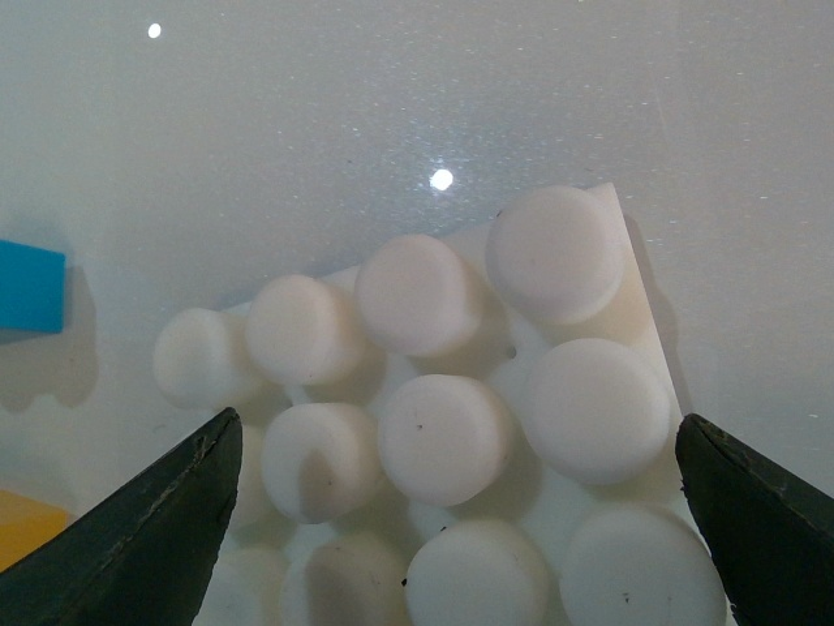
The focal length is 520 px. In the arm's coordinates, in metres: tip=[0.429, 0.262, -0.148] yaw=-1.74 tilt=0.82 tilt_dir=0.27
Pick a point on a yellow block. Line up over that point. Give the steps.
Yellow block: pixel (42, 527)
Going straight down, the gripper lands at: (461, 435)
Offset right in the image ≈ -0.146 m
Offset up in the image ≈ -0.033 m
Image right, in the arm's axes = (cos(yaw), sin(yaw)) = (cos(-1.74), sin(-1.74)) = (-0.168, -0.986)
Image up, in the arm's axes = (-sin(yaw), cos(yaw)) = (0.986, -0.168)
Move = offset right × image right + offset up × image up = -0.146 × (-0.168, -0.986) + (-0.033) × (0.986, -0.168) = (-0.008, 0.149) m
Target = tip + move = (0.429, 0.262) + (-0.008, 0.149) = (0.421, 0.411) m
Distance to move = √((-0.008)² + 0.149²) = 0.149 m
Lined up before moving (within 0.02 m)? 0.149 ≥ 0.02, so no
